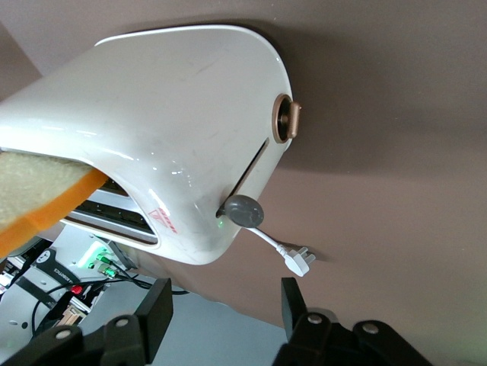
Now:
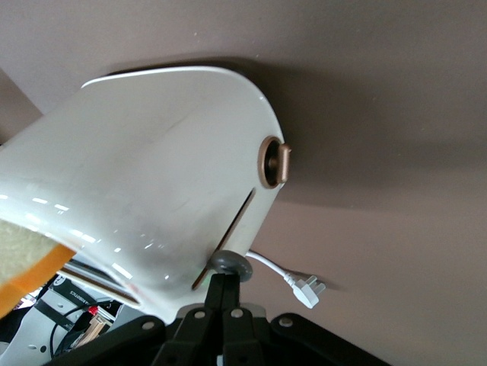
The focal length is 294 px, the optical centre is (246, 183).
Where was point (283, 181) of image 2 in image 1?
[292, 136]
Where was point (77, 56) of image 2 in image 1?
[91, 14]
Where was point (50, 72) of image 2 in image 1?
[59, 31]
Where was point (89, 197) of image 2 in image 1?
[128, 121]
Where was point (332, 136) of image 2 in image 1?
[336, 100]
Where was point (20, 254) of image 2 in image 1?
[47, 184]
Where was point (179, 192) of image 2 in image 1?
[209, 125]
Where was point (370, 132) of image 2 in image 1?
[372, 96]
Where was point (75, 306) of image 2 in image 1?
[59, 284]
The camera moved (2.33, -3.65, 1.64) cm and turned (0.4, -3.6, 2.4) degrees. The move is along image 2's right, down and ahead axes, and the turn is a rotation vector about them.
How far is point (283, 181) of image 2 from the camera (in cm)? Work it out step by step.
Match in image 1: (292, 136)
Lens distortion: small
Corrected for the turn = (292, 136) rotated by (-0.4, 3.6, -2.4) degrees = (309, 135)
Disparity in y = 135 - 181 = -46 px
Pixels from centre = 135 - 183 = -48 px
Depth = (focal length * move down - pixels from centre * move ahead) / disparity = (294 * (-3.65) - (-48) * 1.64) / (-46) = (-1073.1 - (-78.72)) / (-46) = -994.38 / (-46) = 21.6 cm
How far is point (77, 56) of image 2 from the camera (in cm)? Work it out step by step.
Match in image 1: (91, 14)
Lens distortion: small
Corrected for the turn = (91, 14) rotated by (-0.4, 3.6, -2.4) degrees = (108, 28)
Disparity in x = 108 - 77 = 31 px
Pixels from centre = 108 - 246 = -138 px
Depth = (focal length * move right - pixels from centre * move ahead) / disparity = (294 * 2.33 - (-138) * 1.64) / 31 = (685.02 - (-226.32)) / 31 = 911.34 / 31 = 29.4 cm
